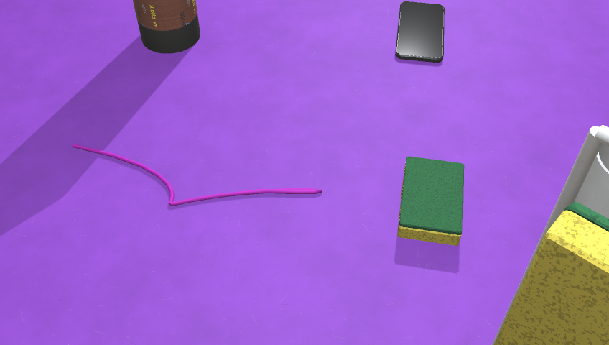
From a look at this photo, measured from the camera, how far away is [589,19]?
1.001 metres

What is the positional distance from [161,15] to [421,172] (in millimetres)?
426

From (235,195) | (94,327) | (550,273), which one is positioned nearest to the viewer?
(550,273)

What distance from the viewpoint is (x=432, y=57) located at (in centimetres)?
92.0

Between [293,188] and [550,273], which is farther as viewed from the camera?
[293,188]

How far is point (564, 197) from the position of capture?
0.289m

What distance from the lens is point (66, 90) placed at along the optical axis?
0.882 m

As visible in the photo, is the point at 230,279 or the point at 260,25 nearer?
the point at 230,279

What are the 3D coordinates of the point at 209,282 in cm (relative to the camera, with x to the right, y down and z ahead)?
(-10.0, 11.6, 67.3)

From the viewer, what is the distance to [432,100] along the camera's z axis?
869mm

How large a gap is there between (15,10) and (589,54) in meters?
0.885

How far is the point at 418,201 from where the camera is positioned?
0.714 metres

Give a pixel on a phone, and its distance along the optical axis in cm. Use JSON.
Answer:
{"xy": [420, 31], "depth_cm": 96.2}

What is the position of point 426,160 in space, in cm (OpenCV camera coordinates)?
(14.5, -1.4, 75.7)

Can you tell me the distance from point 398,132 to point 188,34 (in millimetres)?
344

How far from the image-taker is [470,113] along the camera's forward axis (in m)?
0.852

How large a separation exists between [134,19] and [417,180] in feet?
1.757

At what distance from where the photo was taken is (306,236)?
2.344 feet
